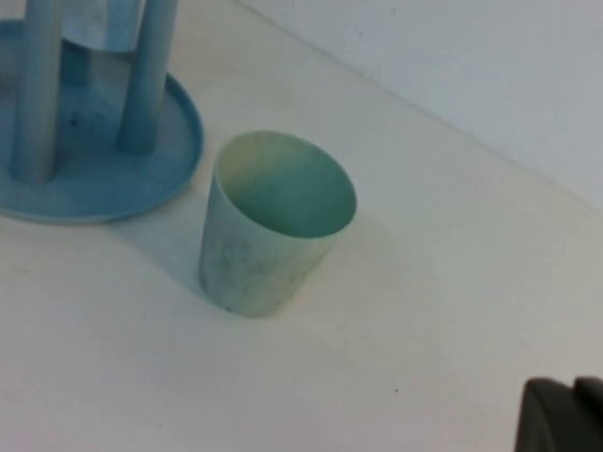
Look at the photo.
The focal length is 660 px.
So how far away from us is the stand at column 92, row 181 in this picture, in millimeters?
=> It's 412 mm away.
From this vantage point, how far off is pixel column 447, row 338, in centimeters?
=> About 43.1 cm from the camera.
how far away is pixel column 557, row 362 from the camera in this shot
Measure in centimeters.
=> Maybe 45.3 cm.
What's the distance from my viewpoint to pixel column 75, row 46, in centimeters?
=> 44.9 cm from the camera.
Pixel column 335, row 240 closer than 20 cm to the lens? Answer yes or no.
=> No.
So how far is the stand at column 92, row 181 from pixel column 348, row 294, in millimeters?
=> Roughly 176 mm.
